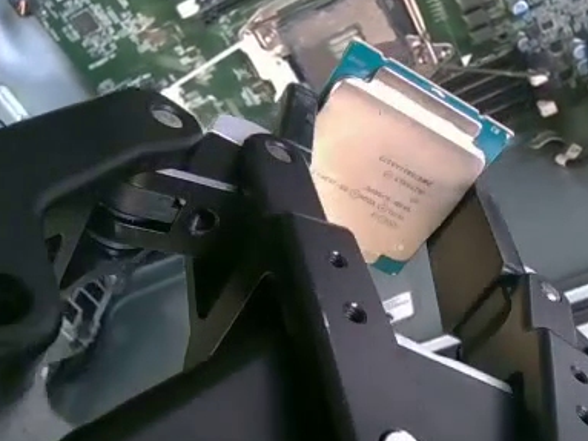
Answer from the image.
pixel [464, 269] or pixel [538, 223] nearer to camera pixel [464, 269]
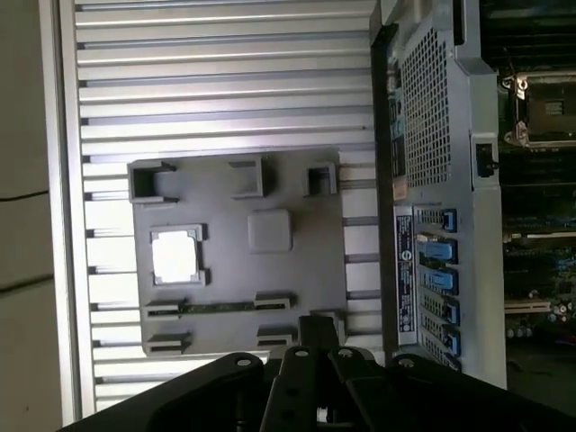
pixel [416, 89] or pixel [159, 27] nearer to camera pixel [416, 89]
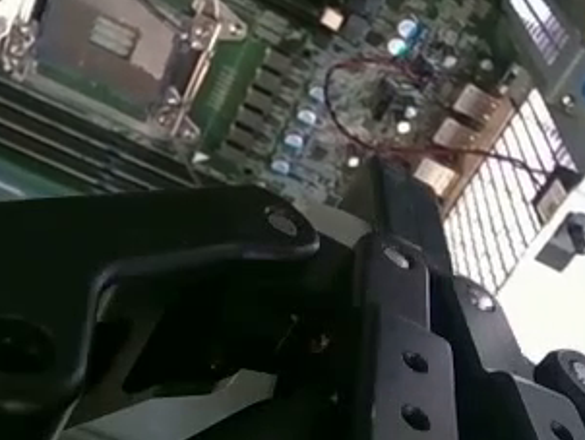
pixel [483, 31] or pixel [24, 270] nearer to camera pixel [24, 270]
